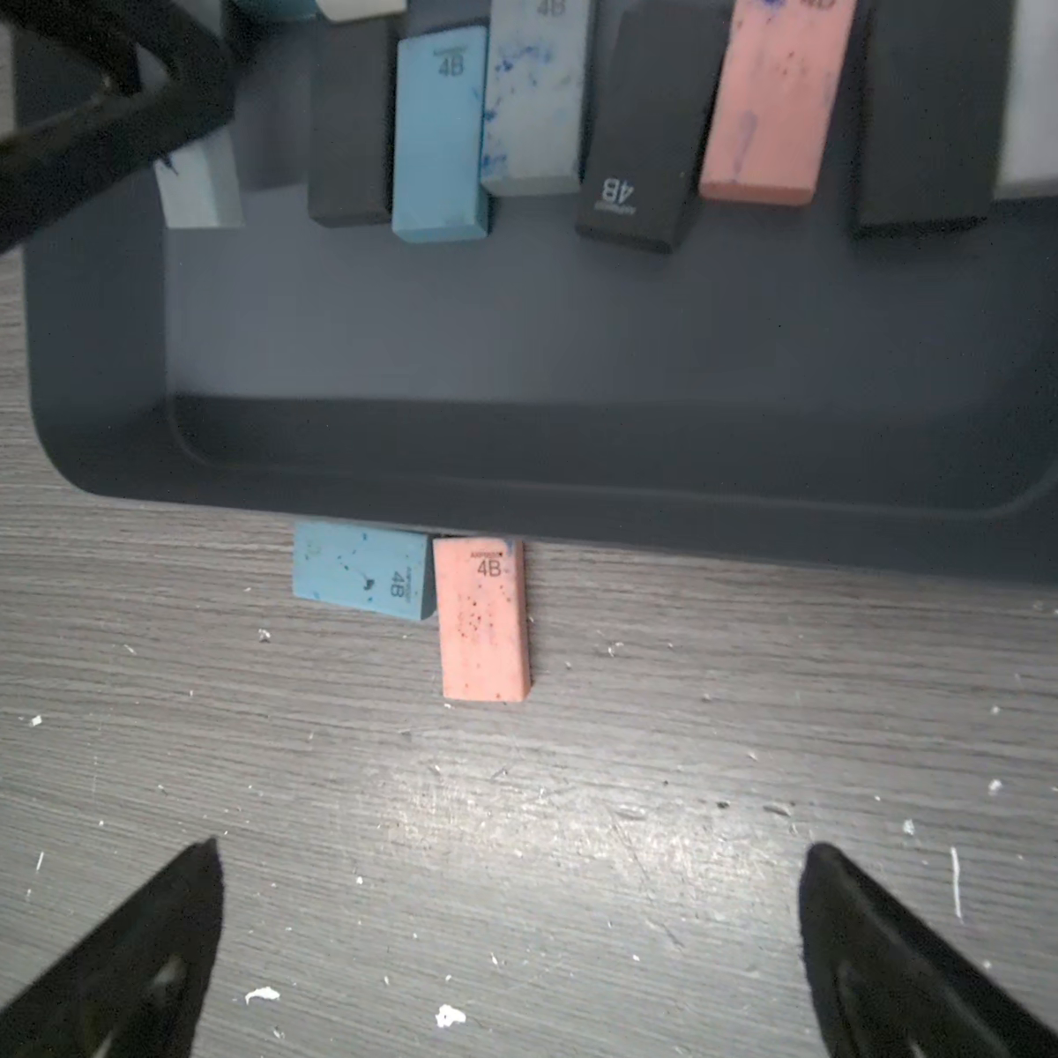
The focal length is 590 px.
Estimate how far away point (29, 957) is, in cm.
24.9
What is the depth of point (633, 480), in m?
0.157
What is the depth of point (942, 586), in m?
0.141
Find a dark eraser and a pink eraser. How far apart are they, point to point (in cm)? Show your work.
Dark eraser: at (670, 46), depth ~ 13.7 cm
Pink eraser: at (788, 38), depth ~ 12.9 cm
Offset across the image ~ 2.4 cm
Depth offset = 13.7 - 12.9 = 0.8 cm
Distance = sqrt(offset across the image**2 + depth offset**2) = sqrt(2.4**2 + 0.8**2) = 2.5 cm
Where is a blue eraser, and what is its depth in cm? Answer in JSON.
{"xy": [441, 204], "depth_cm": 15.5}
